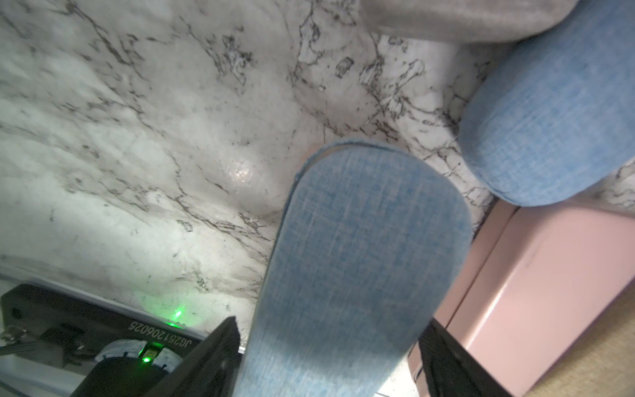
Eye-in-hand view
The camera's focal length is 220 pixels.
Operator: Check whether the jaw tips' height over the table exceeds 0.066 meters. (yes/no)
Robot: No.
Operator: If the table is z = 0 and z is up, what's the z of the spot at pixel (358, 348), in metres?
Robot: 0.067 meters.
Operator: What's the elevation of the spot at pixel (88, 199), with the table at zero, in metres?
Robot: 0.000 meters.
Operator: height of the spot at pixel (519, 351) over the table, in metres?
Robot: 0.031 meters.
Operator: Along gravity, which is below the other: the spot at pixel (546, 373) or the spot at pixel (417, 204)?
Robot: The spot at pixel (546, 373).
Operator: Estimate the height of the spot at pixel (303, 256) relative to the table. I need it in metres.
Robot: 0.062 meters.
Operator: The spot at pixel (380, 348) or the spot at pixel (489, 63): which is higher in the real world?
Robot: The spot at pixel (380, 348).
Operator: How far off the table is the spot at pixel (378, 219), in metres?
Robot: 0.061 meters.
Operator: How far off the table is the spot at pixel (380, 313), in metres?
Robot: 0.066 meters.
